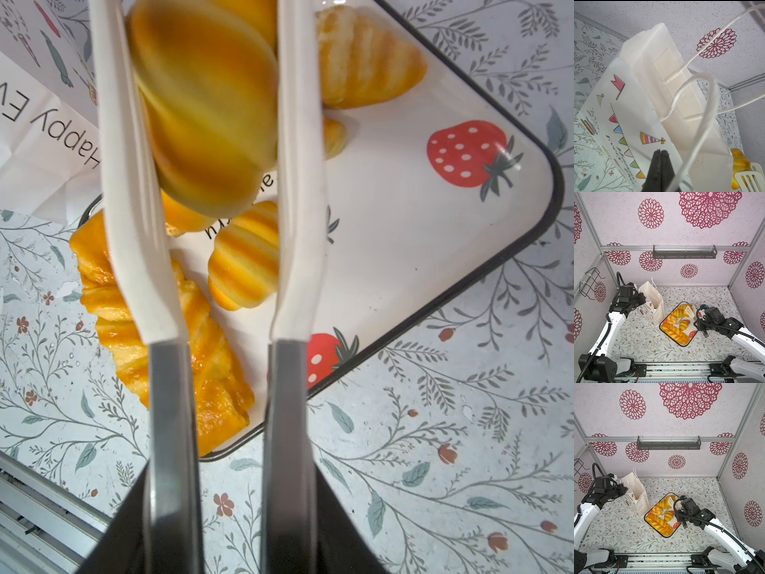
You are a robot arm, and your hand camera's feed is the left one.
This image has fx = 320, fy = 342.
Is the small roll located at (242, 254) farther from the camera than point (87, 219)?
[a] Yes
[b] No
b
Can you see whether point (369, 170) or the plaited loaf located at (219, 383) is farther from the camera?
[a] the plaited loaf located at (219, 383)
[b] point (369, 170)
b
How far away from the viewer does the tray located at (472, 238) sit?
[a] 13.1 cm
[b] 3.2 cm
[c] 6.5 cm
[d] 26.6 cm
d
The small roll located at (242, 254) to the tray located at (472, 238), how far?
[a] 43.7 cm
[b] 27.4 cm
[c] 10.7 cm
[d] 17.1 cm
d
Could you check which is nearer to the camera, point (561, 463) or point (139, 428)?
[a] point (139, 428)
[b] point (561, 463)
b
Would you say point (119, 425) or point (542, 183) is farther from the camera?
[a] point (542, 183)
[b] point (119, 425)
b
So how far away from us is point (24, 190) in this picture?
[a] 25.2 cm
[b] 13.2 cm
a
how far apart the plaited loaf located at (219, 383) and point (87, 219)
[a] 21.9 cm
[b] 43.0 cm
a
